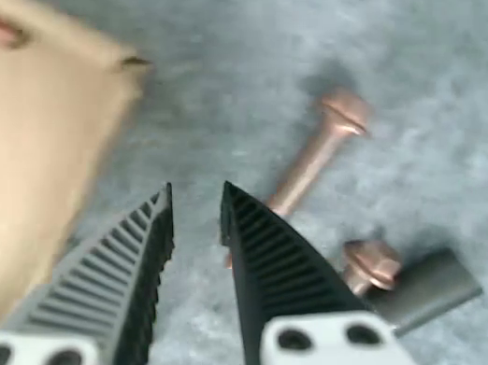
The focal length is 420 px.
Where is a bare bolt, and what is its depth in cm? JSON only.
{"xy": [322, 150], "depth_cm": 14.4}
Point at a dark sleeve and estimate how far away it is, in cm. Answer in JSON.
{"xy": [409, 284], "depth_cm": 15.3}
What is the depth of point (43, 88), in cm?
15.6
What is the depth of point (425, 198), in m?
0.148
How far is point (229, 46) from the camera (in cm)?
14.6
